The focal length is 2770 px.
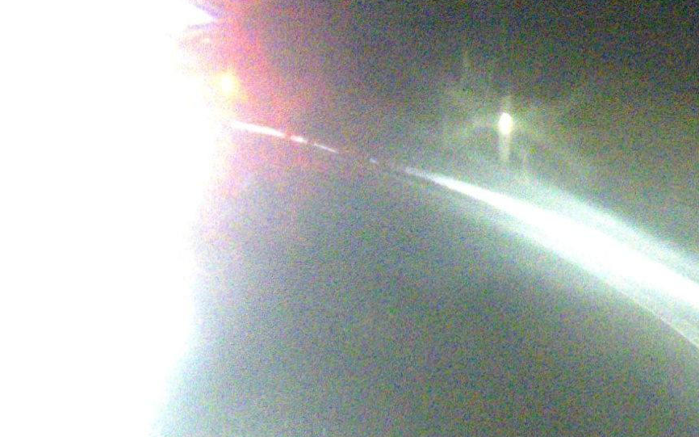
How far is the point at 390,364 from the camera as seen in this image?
577 inches

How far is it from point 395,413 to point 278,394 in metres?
1.18

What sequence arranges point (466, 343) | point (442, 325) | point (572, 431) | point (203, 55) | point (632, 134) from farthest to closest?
1. point (203, 55)
2. point (632, 134)
3. point (442, 325)
4. point (466, 343)
5. point (572, 431)

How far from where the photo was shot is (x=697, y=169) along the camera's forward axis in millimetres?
28766

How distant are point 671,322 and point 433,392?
433 cm

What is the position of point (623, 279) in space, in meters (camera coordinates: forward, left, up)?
(20.50, -2.03, -0.45)

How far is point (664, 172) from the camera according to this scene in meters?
30.0

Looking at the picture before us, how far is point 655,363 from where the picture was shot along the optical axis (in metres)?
14.8

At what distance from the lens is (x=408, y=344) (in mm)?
15645

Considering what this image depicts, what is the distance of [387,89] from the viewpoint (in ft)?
186

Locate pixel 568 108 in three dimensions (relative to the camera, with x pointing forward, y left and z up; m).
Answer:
(39.93, -3.16, 1.57)

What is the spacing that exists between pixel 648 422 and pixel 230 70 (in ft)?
124

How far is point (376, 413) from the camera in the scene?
12.5 meters

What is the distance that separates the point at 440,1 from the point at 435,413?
49.0m

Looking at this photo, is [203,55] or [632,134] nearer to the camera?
[632,134]

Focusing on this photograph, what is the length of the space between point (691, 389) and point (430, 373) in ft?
4.38

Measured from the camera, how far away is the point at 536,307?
18.1 metres

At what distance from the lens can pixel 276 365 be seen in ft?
47.2

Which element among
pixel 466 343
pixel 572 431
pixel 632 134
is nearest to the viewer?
pixel 572 431

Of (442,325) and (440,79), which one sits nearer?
(442,325)

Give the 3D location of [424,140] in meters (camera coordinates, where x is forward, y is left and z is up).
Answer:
(46.23, -1.26, 1.30)

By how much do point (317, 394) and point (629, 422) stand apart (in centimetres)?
169
